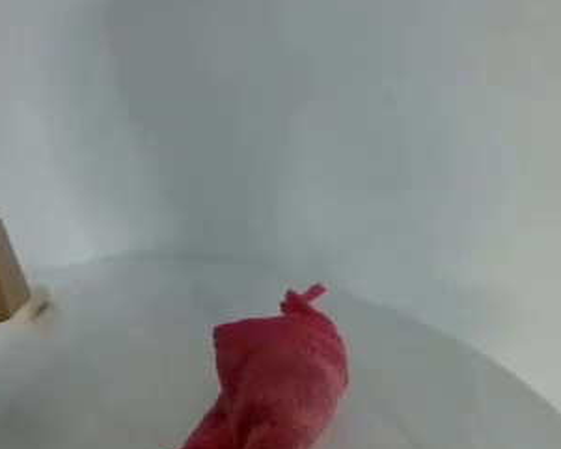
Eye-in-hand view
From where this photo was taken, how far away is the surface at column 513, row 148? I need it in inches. About 8.9 inches.
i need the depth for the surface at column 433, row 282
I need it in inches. About 11.5 inches.
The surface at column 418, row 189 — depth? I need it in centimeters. About 26.6 centimeters.
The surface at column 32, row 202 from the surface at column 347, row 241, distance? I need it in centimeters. About 50.9 centimeters.
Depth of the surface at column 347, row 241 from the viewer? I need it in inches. About 12.0 inches.
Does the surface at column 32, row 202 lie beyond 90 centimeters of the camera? No.
